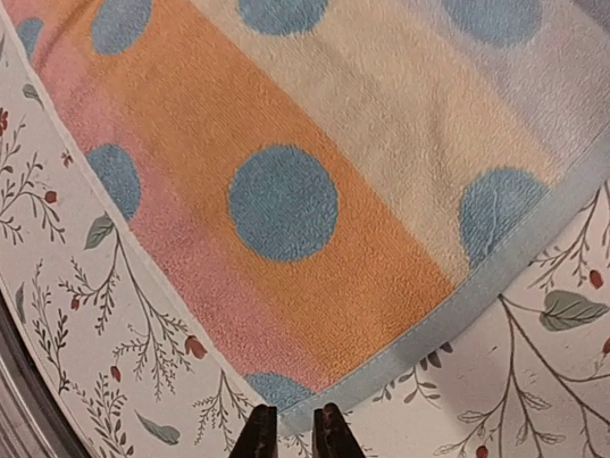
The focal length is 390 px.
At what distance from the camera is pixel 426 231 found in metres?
0.140

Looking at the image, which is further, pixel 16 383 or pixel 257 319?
pixel 16 383

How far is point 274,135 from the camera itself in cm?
15.2

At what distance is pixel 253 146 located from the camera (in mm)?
154

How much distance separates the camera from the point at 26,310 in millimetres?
195

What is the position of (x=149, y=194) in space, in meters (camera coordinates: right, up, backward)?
(-0.071, 0.015, -0.167)

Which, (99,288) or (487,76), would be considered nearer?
(487,76)

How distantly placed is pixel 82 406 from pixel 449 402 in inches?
7.86

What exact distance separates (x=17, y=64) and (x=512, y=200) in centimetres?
29.1

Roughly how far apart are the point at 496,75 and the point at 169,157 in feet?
0.466

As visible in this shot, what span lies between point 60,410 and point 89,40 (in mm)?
237

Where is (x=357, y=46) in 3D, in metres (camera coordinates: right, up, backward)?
(0.021, 0.073, -0.142)

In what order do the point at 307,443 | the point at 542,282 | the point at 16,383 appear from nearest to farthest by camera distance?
the point at 307,443 < the point at 542,282 < the point at 16,383

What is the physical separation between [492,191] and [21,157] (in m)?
0.252

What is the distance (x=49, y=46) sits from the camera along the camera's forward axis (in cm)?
18.2

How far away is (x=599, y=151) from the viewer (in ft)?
0.399

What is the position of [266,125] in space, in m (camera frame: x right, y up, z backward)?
(-0.015, 0.042, -0.152)

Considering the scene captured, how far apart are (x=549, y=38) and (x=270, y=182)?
13.2cm

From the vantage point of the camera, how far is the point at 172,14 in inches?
6.31

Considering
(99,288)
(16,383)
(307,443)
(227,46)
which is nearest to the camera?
(307,443)

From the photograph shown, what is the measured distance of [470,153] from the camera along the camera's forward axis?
0.443 ft

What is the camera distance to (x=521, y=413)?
5.25 inches
